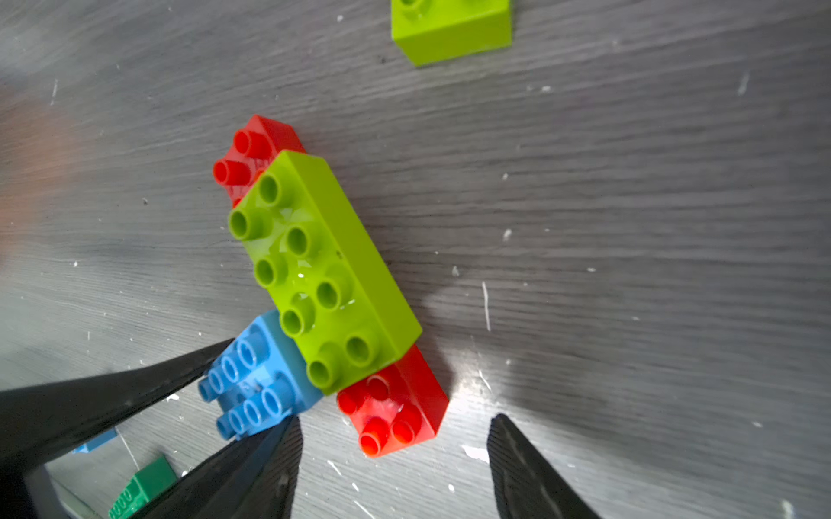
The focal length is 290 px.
Question: Which of these two is farther away from the gripper's fingertips: the lime lego brick @ (439, 29) or the blue brick @ (258, 377)?
Answer: the lime lego brick

Question: in the photo, does the lime lego brick @ (439, 29) have to go down or up to get to the toy?
Answer: down

Question: Would a rightward motion of the gripper carry it away from the toy? Write 1 for yes and 0 for no.
Answer: 1

